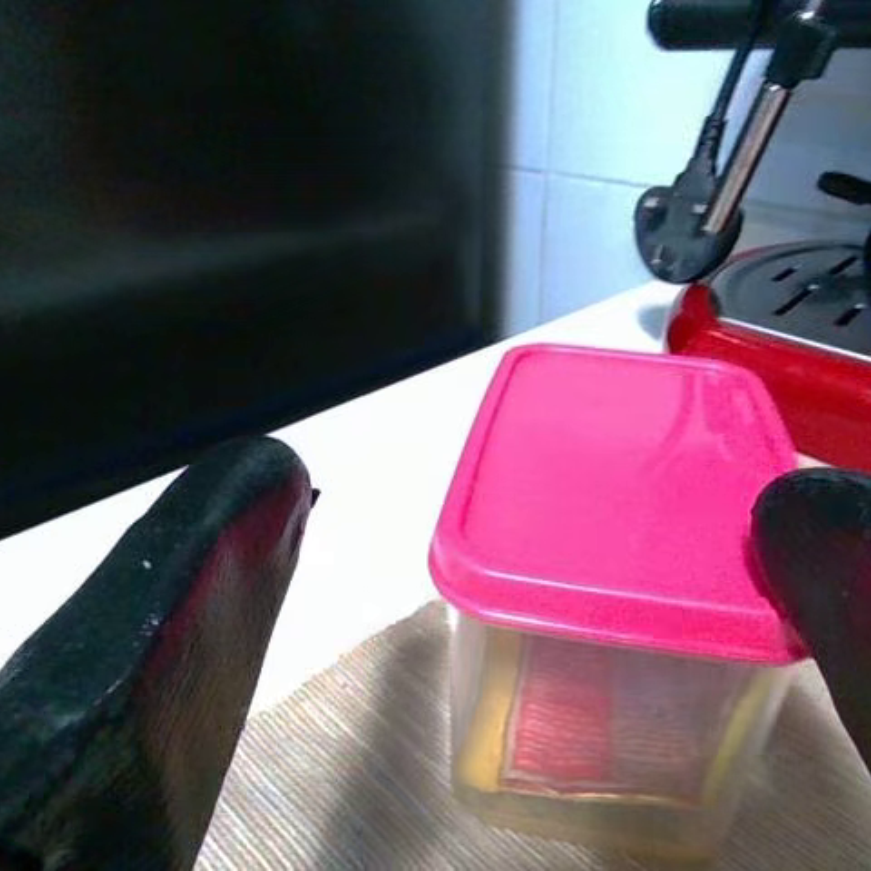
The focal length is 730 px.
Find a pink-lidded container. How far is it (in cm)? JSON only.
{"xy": [621, 652], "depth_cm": 11.3}
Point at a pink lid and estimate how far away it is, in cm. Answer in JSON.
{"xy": [614, 470], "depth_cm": 13.4}
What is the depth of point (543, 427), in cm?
14.8
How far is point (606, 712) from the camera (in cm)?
12.2
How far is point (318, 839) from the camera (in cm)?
13.8
